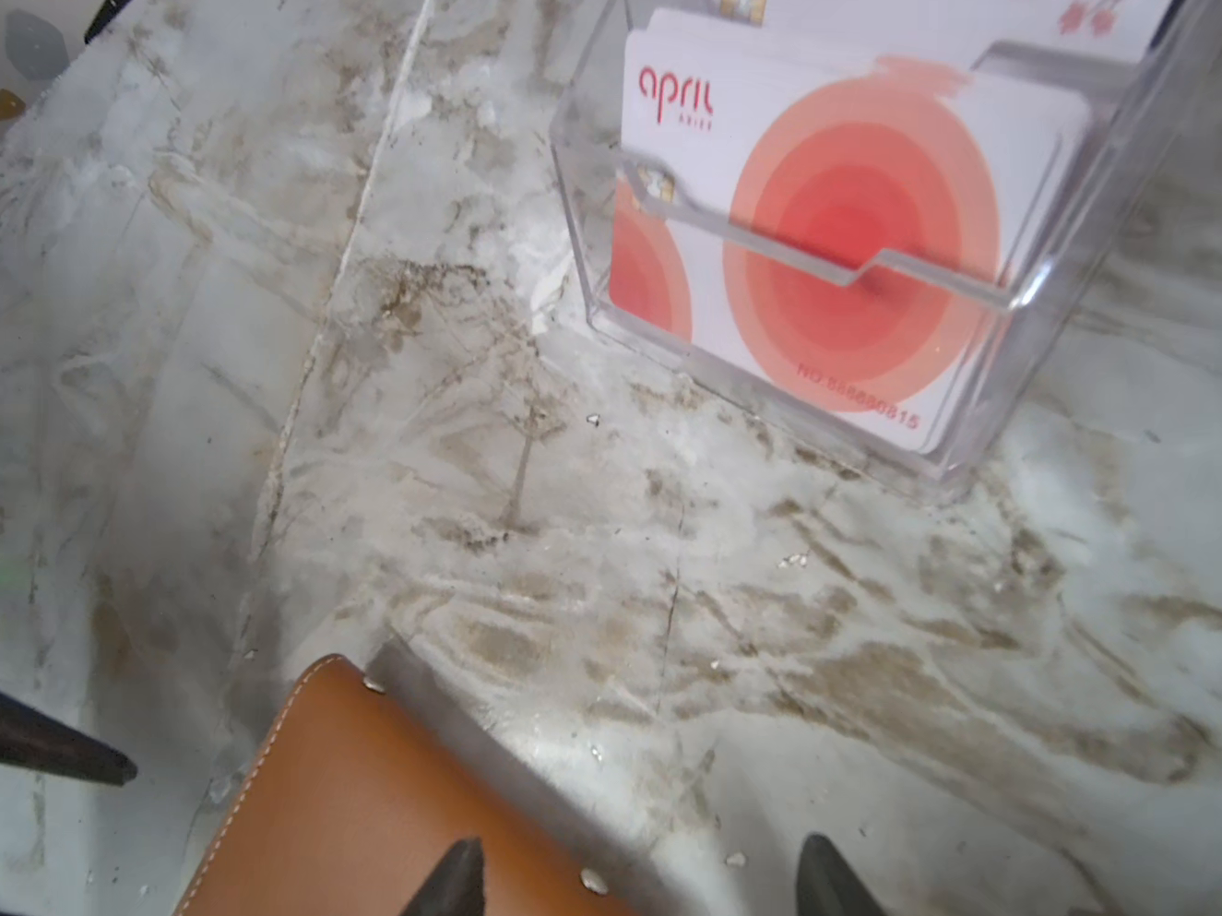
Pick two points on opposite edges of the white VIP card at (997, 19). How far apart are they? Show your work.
Real size ≈ 7.1 cm
Edge pixels: (732, 19), (1162, 19)
Size in pixels = 1162 - 732 = 430 px
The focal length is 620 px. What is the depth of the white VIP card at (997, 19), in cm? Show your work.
Depth = focal length × real size / size in pixels = 620 × 7.1 / 430 = 10.2 cm
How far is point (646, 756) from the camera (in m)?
0.137
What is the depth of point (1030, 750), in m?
0.113
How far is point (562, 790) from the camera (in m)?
0.142
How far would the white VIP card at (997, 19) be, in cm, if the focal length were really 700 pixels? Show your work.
Depth = focal length × real size / size in pixels = 700 × 7.1 / 430 = 11.6 cm
